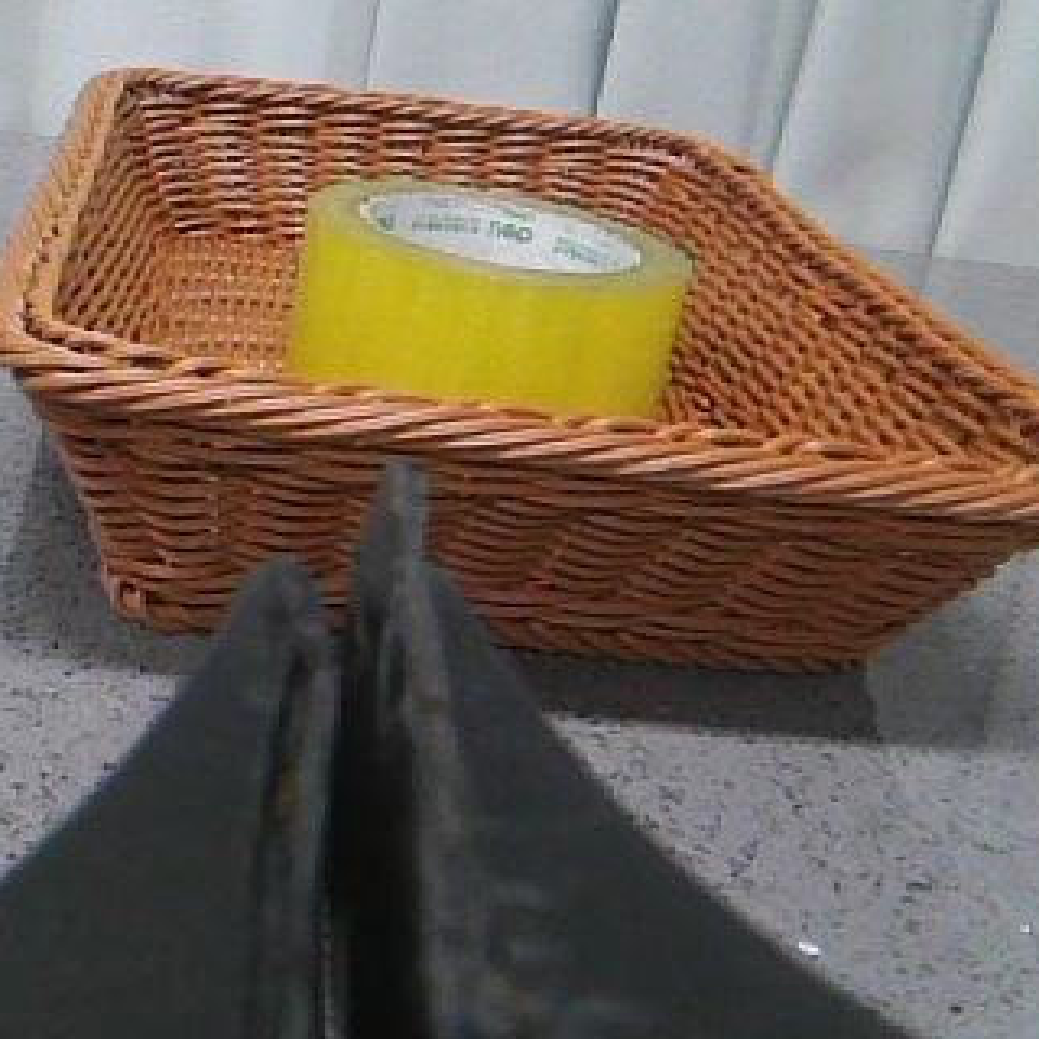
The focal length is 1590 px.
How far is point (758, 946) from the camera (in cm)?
6.9
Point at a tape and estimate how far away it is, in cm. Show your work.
Location: (443, 290)
Edges: (302, 272), (675, 320)
Apparent size = sqrt((675 - 302)**2 + (320 - 272)**2) = 376 px
Physical size ~ 10.3 cm
Depth = focal length * physical size / apparent size = 1590 * 10.3 / 376 = 43.6 cm
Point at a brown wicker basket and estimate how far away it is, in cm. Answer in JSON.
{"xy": [849, 462], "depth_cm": 30.7}
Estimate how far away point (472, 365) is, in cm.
41.2
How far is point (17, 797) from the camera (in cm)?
27.9
